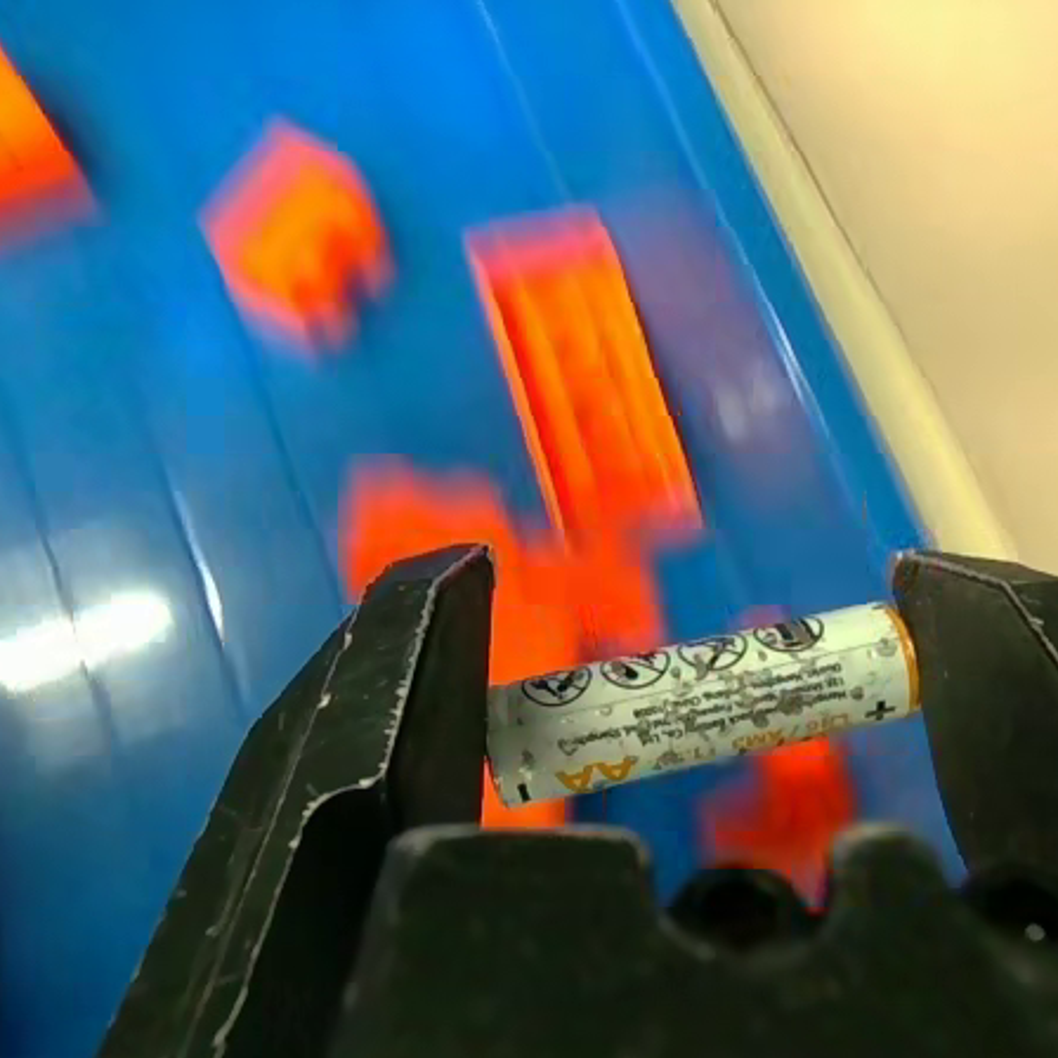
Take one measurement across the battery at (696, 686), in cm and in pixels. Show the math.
True size ≈ 1.3 cm
Edges: (686, 642), (715, 762)
Apparent size = √((715 - 686)² + (762 - 642)²) = 123 px
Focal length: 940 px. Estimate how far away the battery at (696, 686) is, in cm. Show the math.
Distance = focal length · true size / apparent size = 940 · 1.3 / 123 = 9.9 cm
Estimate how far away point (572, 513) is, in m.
0.19
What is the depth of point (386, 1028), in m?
0.05
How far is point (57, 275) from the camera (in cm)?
18.9
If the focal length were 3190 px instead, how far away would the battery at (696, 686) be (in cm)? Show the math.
Distance = focal length · true size / apparent size = 3190 · 1.3 / 123 = 33.7 cm
